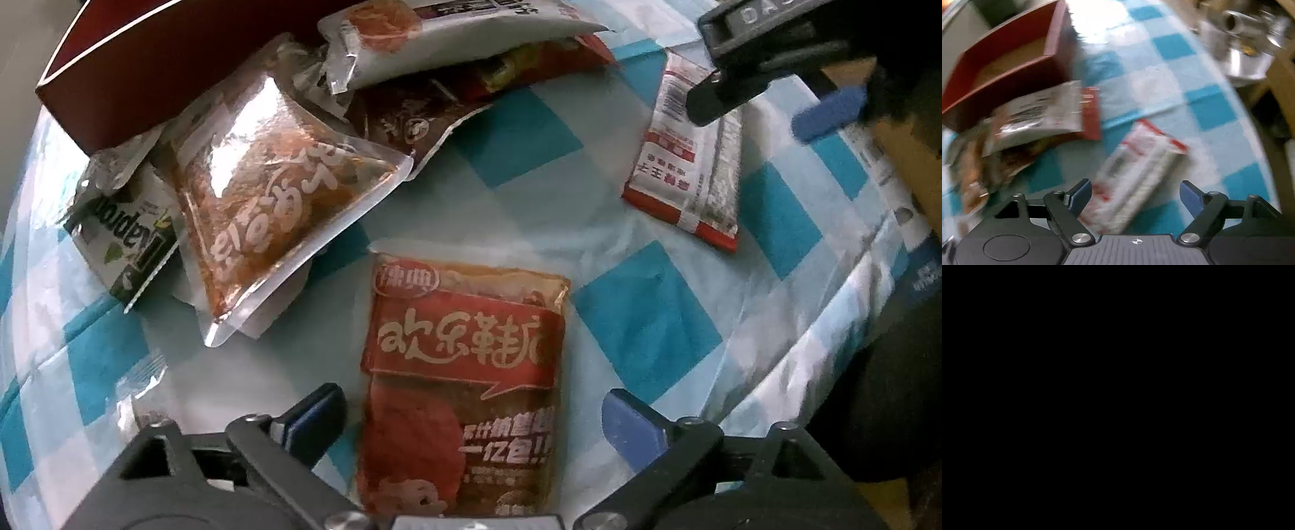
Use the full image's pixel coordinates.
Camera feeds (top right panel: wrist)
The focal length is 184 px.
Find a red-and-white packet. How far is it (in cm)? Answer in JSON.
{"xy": [1137, 178], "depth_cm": 17.9}
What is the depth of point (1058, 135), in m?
0.190
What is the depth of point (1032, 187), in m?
0.191
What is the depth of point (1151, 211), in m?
0.176
